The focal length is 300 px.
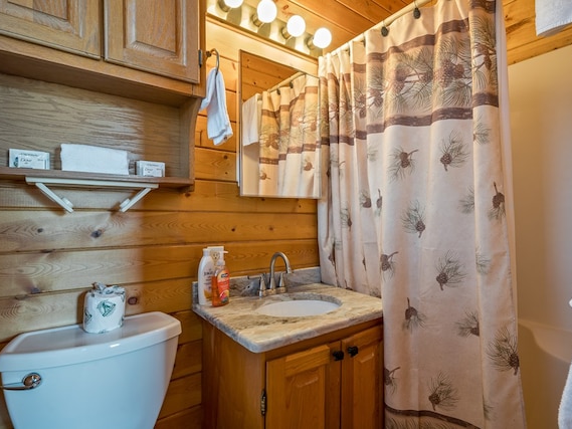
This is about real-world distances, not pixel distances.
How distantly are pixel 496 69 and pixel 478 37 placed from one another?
128 mm

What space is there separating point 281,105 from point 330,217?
0.63m

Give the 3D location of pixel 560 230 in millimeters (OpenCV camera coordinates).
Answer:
(1434, 84, 1529)

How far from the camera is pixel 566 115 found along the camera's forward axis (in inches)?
58.7

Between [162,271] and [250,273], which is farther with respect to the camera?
[250,273]

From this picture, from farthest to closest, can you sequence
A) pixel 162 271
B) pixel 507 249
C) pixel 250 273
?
pixel 250 273 → pixel 162 271 → pixel 507 249

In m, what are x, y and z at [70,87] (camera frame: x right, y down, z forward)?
(-0.71, -0.42, 1.03)

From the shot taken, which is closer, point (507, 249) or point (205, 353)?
point (507, 249)

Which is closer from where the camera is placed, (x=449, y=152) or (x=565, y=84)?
(x=449, y=152)

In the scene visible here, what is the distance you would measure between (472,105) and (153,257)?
4.22 feet

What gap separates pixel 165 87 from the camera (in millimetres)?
992

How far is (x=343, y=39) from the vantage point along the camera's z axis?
1.78 m

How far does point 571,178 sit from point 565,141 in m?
0.19

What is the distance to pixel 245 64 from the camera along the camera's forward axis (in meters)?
1.41

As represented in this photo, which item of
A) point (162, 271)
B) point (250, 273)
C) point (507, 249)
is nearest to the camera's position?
point (507, 249)

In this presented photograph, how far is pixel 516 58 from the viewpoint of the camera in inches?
63.4

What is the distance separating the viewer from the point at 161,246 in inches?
47.2

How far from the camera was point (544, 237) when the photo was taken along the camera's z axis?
1.58m

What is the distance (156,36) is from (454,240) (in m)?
1.22

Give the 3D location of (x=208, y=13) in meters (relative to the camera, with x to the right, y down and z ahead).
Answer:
(-0.33, -0.86, 1.31)

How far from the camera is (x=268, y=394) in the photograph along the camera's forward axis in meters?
0.90

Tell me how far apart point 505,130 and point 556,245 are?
3.10ft

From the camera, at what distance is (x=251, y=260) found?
143cm
